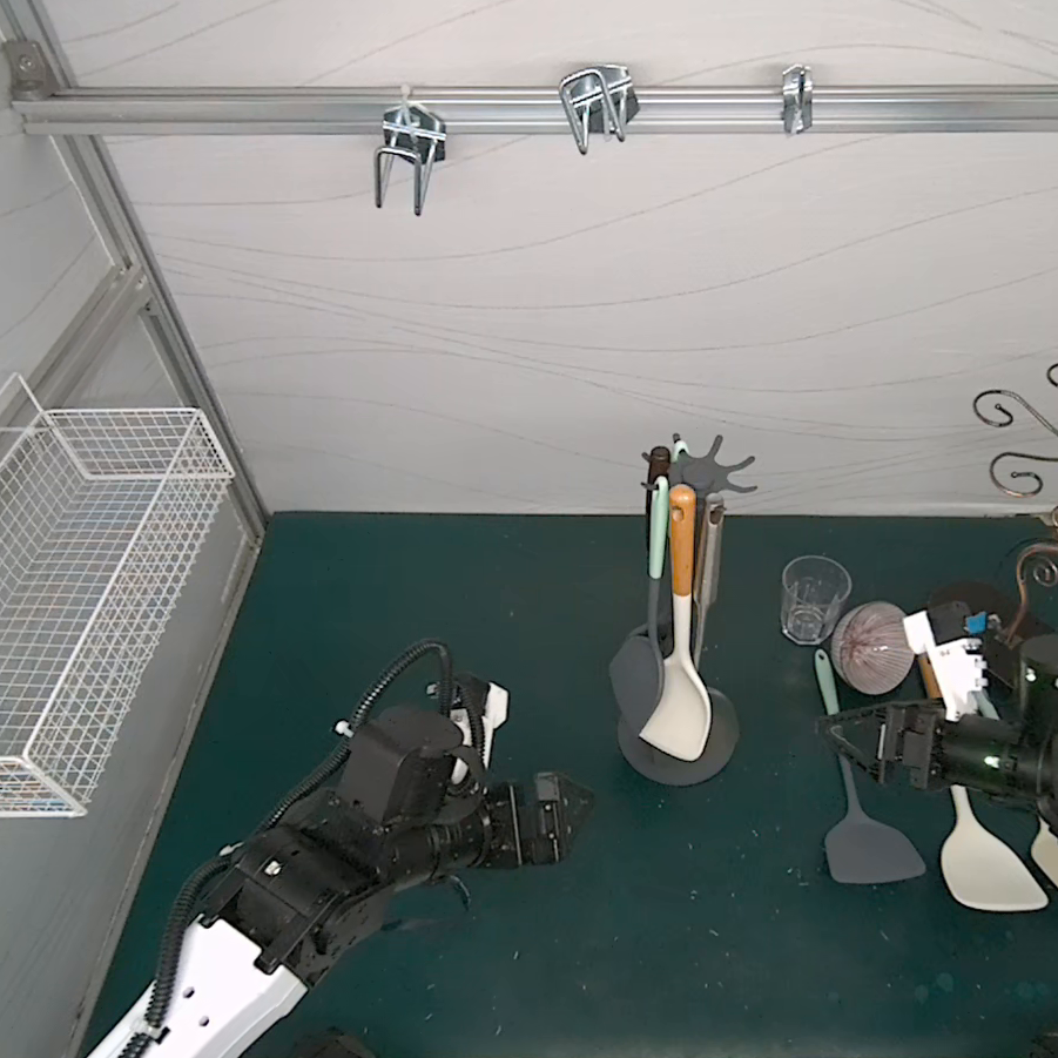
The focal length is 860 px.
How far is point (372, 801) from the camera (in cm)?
53.6
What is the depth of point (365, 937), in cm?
52.1
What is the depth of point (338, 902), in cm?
49.6
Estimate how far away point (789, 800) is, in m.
0.97
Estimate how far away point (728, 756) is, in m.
0.99
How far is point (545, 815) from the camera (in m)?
0.64
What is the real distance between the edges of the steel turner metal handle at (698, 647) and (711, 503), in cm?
17.5
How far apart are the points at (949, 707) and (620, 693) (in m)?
0.38
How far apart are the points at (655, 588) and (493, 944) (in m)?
0.39
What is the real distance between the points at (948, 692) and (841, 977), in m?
0.35
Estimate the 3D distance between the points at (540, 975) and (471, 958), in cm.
7.4
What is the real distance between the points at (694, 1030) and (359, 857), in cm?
42.9
